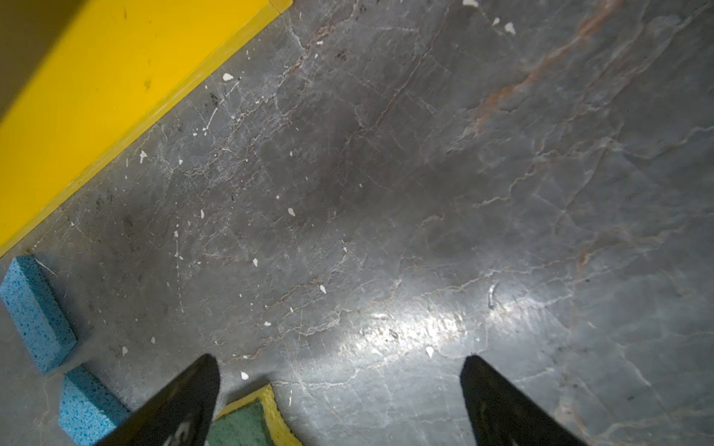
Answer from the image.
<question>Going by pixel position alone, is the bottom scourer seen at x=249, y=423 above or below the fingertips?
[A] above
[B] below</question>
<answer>B</answer>
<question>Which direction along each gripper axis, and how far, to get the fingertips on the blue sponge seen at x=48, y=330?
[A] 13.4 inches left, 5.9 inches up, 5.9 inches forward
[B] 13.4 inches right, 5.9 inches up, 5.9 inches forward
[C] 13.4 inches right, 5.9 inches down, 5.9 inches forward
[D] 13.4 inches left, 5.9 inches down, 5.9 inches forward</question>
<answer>D</answer>
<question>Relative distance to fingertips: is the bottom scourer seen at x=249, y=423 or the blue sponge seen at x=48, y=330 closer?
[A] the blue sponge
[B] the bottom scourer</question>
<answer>B</answer>
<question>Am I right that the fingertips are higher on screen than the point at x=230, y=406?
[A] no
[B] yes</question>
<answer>B</answer>
